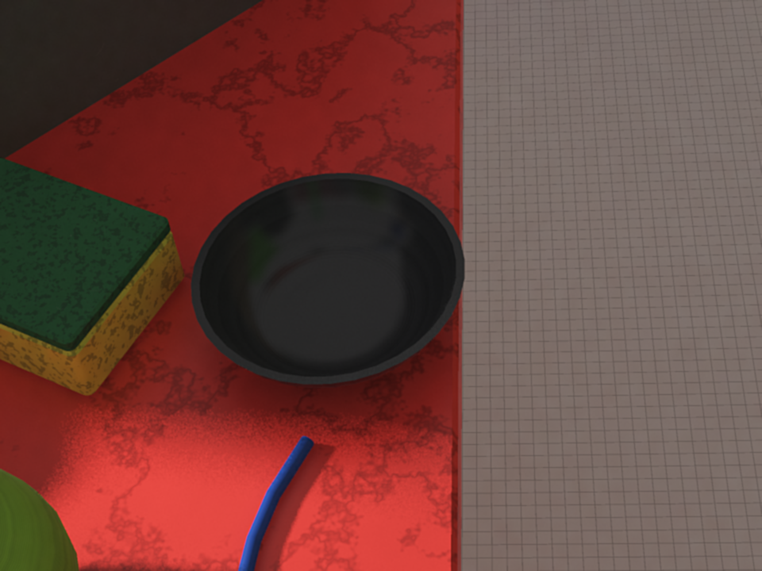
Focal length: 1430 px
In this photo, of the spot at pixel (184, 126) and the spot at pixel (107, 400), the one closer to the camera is the spot at pixel (107, 400).
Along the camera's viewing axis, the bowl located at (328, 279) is 519 mm out.
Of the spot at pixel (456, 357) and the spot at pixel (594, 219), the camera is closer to the spot at pixel (456, 357).
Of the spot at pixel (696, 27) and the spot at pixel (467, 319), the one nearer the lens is the spot at pixel (467, 319).
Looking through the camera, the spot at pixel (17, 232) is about 508 mm away.
